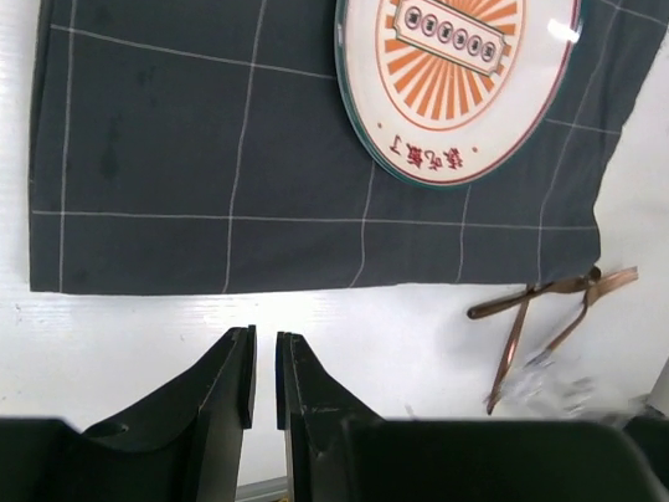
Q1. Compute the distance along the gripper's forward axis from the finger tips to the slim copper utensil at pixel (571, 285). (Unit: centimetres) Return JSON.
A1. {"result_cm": 23}

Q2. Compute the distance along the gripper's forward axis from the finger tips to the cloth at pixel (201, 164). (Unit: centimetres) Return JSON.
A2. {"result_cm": 15}

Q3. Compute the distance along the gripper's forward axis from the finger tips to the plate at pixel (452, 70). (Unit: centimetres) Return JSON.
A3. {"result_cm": 24}

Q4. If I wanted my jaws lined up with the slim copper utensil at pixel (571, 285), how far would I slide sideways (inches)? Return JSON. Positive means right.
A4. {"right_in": 12}

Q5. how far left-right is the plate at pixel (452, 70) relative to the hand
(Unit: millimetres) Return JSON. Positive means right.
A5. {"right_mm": 118}

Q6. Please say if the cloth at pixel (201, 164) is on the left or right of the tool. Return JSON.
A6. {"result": "left"}

